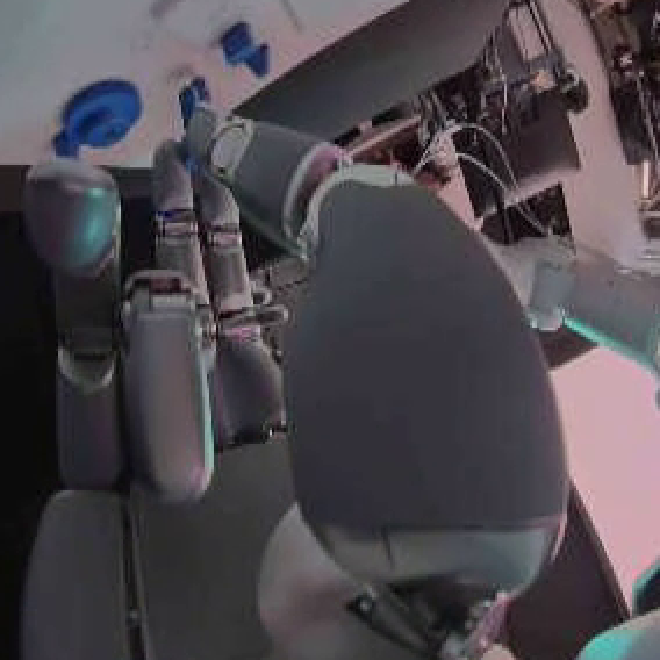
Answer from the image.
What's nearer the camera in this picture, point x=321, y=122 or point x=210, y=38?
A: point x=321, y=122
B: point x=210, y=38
B: point x=210, y=38
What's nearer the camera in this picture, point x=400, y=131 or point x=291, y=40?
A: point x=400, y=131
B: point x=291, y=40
B: point x=291, y=40
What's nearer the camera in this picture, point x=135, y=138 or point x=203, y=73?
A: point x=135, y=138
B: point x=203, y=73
B: point x=203, y=73
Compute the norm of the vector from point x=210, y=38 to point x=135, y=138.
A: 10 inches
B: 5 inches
B: 5 inches
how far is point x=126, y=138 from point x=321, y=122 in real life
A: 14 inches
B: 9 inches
A: 14 inches
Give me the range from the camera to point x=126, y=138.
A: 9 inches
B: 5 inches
A: 9 inches
